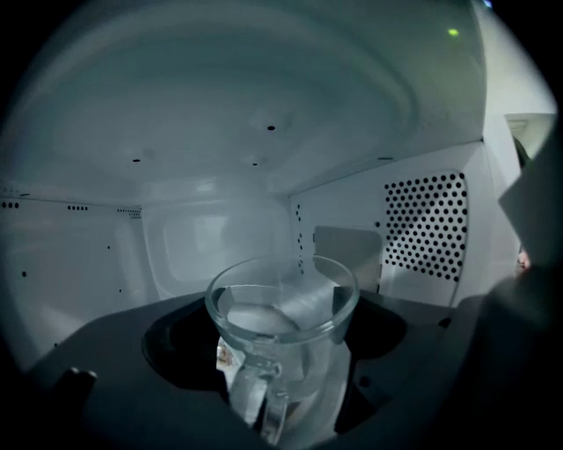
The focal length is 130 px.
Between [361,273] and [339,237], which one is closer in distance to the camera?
[361,273]

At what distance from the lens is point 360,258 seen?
0.12 meters

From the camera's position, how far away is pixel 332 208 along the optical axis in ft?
0.49

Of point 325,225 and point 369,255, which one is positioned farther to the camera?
point 325,225

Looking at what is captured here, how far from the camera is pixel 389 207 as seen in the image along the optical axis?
3.32 inches

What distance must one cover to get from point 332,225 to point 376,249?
59 millimetres

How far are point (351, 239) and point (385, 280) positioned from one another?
5.1 centimetres

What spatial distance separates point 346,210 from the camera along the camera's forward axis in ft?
0.42

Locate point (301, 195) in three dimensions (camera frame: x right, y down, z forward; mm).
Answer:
(33, -49, 216)

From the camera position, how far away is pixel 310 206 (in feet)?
0.63

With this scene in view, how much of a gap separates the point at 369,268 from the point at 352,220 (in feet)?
0.16

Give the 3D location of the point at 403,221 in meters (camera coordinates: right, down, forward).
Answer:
(0.087, -0.002, 0.075)

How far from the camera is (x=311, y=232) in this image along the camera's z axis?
19.8cm

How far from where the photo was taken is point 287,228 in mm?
261

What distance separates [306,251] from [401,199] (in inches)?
6.32

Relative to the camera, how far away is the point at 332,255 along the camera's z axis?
0.515 ft

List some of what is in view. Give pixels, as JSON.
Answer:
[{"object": "glass cup", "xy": [290, 308]}]

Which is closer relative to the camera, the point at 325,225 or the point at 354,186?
the point at 354,186
